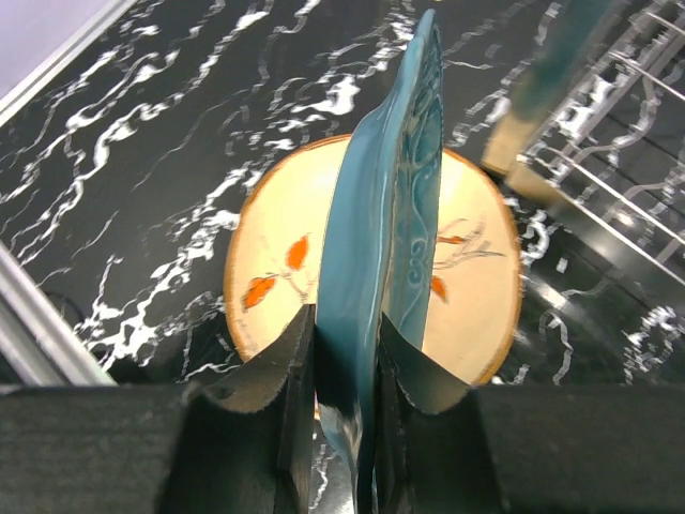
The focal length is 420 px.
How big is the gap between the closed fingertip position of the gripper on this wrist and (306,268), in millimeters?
154

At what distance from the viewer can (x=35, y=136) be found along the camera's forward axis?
38.5cm

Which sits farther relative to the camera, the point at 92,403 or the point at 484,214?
the point at 484,214

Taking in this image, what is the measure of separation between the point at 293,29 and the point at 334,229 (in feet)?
1.093

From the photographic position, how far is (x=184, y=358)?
31.8cm

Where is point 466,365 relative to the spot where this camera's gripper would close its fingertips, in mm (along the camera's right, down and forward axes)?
(77, 46, 113)

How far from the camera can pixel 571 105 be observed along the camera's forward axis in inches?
12.90

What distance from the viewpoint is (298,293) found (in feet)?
0.968

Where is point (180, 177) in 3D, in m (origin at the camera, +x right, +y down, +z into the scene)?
(-0.142, -0.072, 0.355)

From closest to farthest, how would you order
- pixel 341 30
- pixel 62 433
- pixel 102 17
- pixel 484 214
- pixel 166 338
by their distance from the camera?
pixel 62 433 < pixel 484 214 < pixel 166 338 < pixel 341 30 < pixel 102 17

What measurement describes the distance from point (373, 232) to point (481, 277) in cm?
19.2

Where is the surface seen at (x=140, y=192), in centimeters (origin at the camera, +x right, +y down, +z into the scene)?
(-17.6, -5.9, 35.7)

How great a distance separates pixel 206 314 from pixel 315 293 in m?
0.093

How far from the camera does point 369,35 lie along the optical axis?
0.366m

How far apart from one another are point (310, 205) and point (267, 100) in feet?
0.408

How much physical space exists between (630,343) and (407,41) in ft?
0.965

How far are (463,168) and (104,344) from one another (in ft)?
0.998

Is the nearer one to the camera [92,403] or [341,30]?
[92,403]

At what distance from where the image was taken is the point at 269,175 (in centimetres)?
30.5

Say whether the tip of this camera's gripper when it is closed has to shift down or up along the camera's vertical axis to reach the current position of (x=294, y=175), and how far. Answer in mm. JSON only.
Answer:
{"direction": "up", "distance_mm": 82}

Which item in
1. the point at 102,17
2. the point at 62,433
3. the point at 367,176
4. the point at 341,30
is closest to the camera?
the point at 62,433

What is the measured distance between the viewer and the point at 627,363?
279 mm

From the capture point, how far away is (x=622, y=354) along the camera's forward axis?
0.922 feet

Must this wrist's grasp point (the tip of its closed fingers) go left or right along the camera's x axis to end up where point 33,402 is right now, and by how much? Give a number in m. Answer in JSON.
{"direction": "left", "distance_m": 0.024}

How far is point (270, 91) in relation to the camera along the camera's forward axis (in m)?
0.365

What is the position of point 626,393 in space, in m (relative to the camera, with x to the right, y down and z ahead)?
(0.023, 0.011, 0.034)
